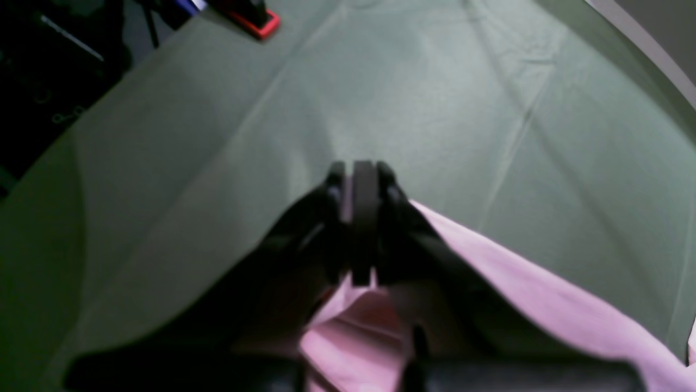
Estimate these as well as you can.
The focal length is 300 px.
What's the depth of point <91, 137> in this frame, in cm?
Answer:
22.5 cm.
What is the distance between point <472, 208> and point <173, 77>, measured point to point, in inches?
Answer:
11.4 in.
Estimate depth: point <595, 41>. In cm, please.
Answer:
36.7 cm.
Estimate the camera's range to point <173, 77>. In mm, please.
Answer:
250 mm.
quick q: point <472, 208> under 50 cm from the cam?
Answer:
Yes.
